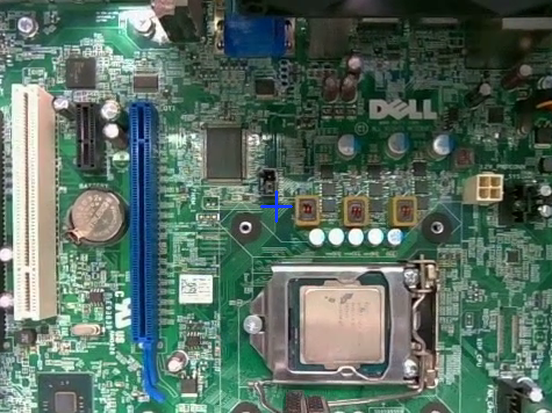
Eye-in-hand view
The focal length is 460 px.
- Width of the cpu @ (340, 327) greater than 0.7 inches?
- yes
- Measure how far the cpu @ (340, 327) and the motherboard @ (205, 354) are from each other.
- around 2.1 inches
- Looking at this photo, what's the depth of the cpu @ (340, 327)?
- around 6.9 inches
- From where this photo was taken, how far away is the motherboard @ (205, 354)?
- around 7.1 inches
